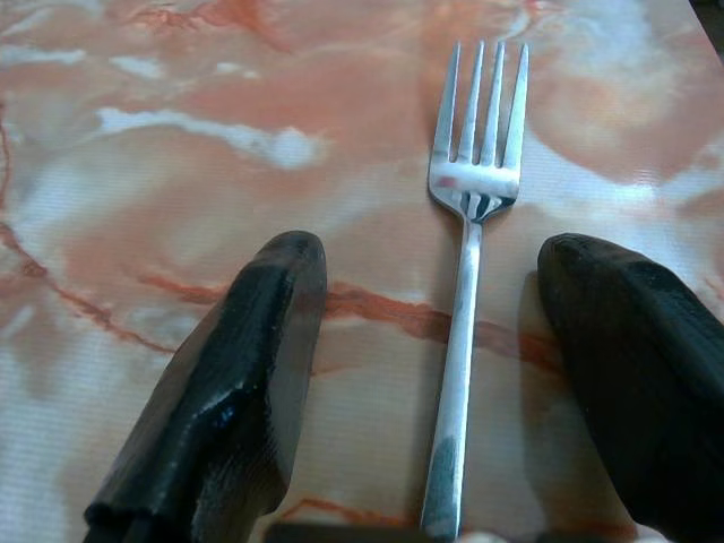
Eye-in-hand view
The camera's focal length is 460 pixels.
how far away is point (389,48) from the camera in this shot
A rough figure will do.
about 0.16 metres
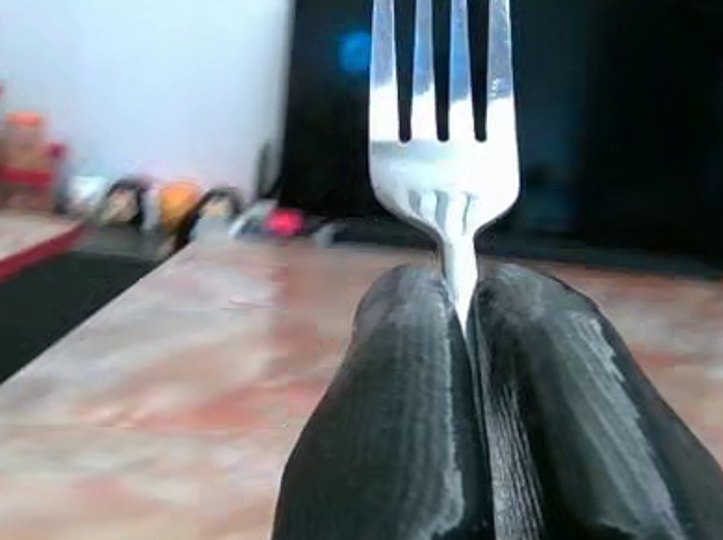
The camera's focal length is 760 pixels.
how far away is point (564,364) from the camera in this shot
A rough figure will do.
about 0.07 metres
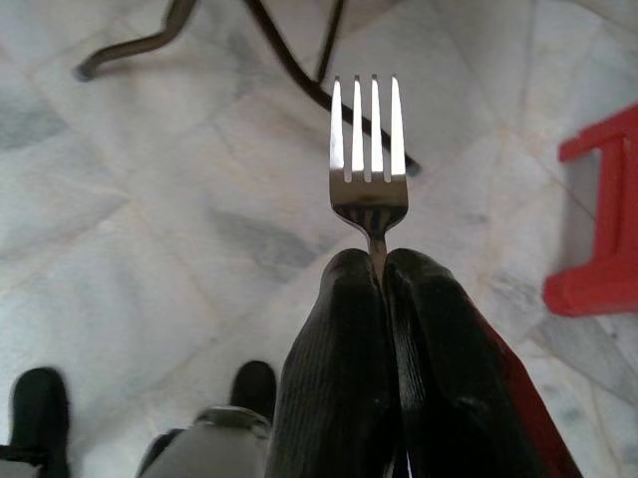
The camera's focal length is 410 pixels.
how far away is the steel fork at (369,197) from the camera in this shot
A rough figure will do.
about 0.11 metres
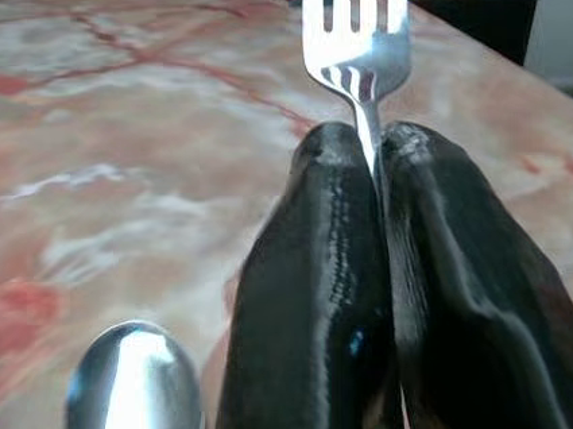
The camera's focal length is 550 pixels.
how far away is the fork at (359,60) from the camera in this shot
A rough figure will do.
about 0.11 metres
